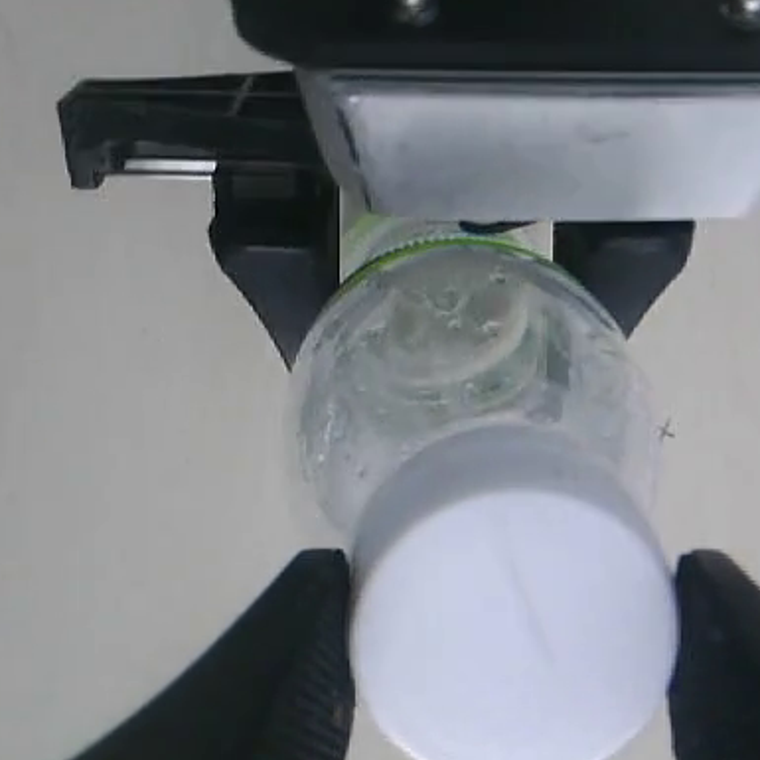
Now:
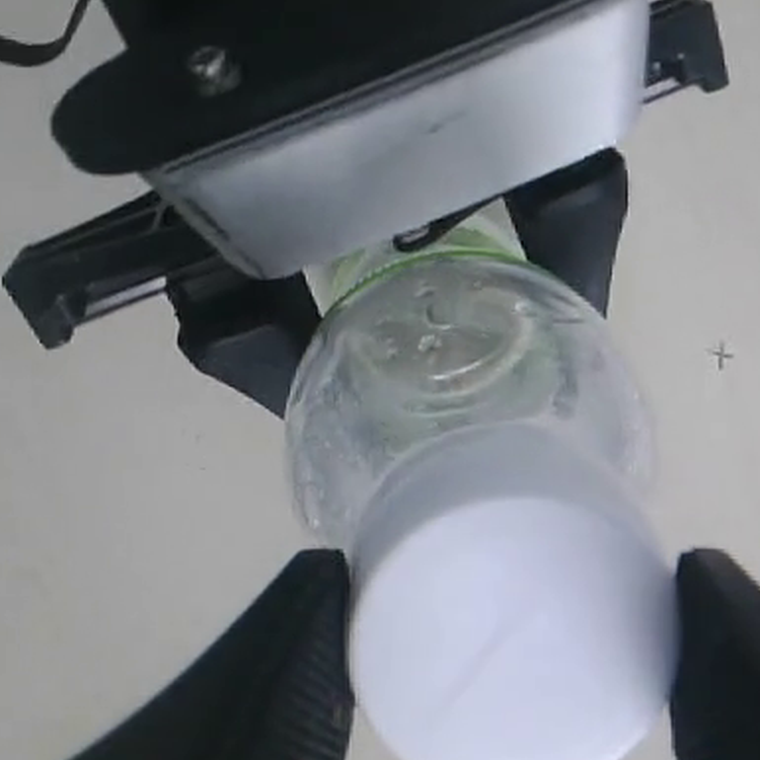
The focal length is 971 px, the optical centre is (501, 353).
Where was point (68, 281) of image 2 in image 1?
[122, 130]
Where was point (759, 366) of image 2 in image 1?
[694, 451]
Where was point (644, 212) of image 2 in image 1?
hidden
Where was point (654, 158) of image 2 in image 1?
hidden
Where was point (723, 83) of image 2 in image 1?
out of view
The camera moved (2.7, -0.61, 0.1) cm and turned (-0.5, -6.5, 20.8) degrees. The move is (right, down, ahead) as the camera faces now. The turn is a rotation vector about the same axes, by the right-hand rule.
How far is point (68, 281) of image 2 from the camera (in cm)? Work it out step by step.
In image 1: (122, 130)
Lens distortion: small
With the camera's turn undone = (122, 130) rotated by (0.5, 6.5, -20.8) degrees = (189, 255)
Shift in x = 189 - 68 = 121 px
Pixels from centre = 189 - 501 = -312 px
Depth = (focal length * move right - pixels from centre * move ahead) / shift = (971 * 2.7 - (-312) * 0.1) / 121 = (2621.7 - (-31.2)) / 121 = 2652.9 / 121 = 21.9 cm
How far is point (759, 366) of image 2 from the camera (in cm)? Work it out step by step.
In image 1: (694, 451)
Lens distortion: small
With the camera's turn undone = (694, 451) rotated by (0.5, 6.5, -20.8) degrees = (831, 348)
Shift in x = 831 - 759 = 72 px
Pixels from centre = 831 - 501 = 330 px
Depth = (focal length * move right - pixels from centre * move ahead) / shift = (971 * 2.7 - 330 * 0.1) / 72 = (2621.7 - 33) / 72 = 2588.7 / 72 = 36.0 cm
